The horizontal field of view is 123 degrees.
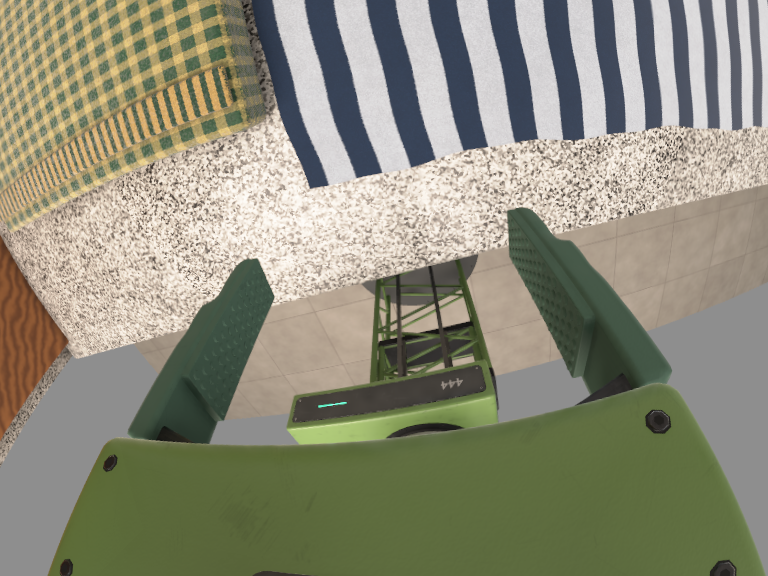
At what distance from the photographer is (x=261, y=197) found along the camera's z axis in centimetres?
58.4

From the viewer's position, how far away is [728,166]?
0.489 meters

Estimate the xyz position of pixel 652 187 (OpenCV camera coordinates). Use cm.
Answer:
(52.7, -19.7, 54.2)

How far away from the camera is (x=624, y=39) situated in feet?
1.299

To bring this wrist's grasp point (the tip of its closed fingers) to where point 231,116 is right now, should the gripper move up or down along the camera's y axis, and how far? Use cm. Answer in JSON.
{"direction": "up", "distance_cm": 21.8}

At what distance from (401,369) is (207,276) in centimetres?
51.8

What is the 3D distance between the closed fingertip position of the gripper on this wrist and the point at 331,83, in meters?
0.452

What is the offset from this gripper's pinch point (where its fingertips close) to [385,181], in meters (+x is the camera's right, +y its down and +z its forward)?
(0.003, -0.162, 0.422)

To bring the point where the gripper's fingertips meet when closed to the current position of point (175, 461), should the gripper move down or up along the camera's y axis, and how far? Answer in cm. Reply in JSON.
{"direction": "down", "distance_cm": 4.3}

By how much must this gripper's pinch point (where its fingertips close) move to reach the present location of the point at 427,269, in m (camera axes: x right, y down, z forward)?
(0.166, -0.057, 1.202)

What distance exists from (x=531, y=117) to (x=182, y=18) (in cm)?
54.1

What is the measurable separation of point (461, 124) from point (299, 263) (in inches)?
14.99

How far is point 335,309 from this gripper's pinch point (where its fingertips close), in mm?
1669

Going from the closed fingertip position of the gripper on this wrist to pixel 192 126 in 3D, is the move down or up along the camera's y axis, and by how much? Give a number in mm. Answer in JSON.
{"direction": "up", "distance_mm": 214}

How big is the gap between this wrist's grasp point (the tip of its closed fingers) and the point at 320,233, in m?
0.497

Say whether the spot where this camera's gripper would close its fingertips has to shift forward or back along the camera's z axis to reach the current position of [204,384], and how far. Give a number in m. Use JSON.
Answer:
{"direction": "back", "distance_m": 0.051}

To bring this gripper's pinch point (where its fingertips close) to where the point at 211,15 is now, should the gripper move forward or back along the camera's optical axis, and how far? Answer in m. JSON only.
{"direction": "forward", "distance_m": 0.184}

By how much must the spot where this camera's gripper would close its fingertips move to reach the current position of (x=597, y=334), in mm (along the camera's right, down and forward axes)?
(52, 24, -71)

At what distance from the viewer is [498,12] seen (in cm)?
40.3

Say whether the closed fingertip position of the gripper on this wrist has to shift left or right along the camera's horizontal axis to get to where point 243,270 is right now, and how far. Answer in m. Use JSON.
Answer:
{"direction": "left", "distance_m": 0.057}
